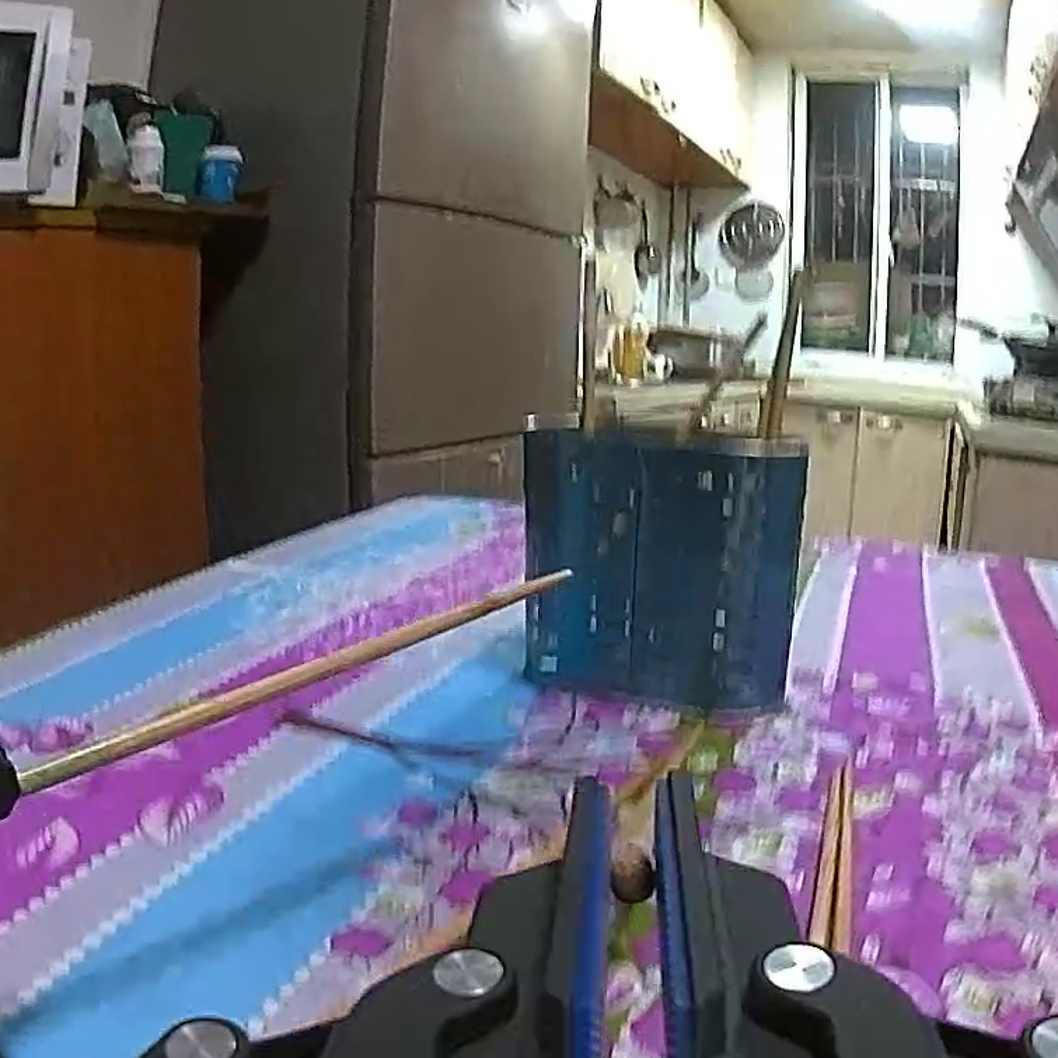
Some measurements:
From what you can see, is the metal utensil holder located at x=680, y=541 too wide to fit between fingers opened to 300 millimeters? Answer in JSON.
=> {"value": false}
The metal utensil holder located at x=680, y=541: which way does the tall fridge located at x=384, y=35 have to move to get there, right or left? Answer in JSON.
=> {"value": "right"}
Answer farther or closer: relative to the camera, which way must the metal utensil holder located at x=680, y=541 move to reach the tall fridge located at x=384, y=35? Answer in JSON.
=> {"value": "farther"}
